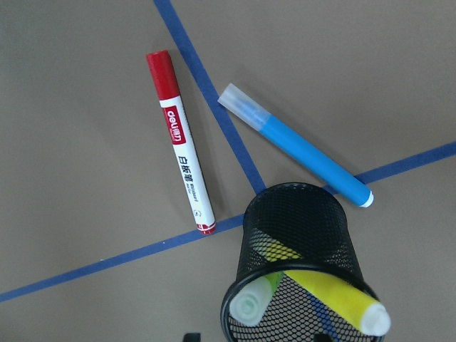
What's the overall length of the blue pen @ (299, 152)?
132 mm
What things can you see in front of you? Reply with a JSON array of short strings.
["white marker with red cap", "blue marker", "black mesh pen holder", "yellow marker", "green marker"]
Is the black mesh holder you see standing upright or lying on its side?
Lying on its side
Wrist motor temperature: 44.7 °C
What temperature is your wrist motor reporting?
44.7 °C
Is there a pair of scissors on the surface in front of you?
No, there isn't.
